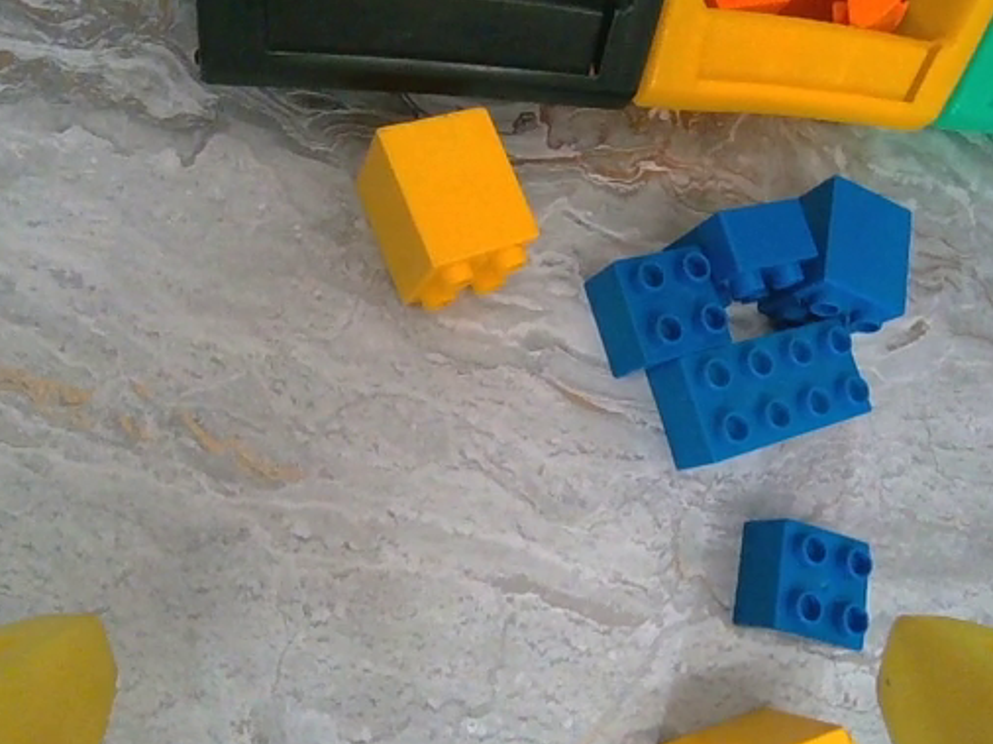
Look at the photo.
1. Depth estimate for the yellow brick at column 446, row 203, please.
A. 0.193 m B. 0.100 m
A. 0.193 m
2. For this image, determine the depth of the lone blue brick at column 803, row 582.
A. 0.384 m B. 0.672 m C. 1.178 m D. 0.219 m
D. 0.219 m
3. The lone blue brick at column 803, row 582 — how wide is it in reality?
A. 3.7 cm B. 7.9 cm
A. 3.7 cm
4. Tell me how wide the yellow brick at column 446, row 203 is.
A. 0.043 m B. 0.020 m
A. 0.043 m
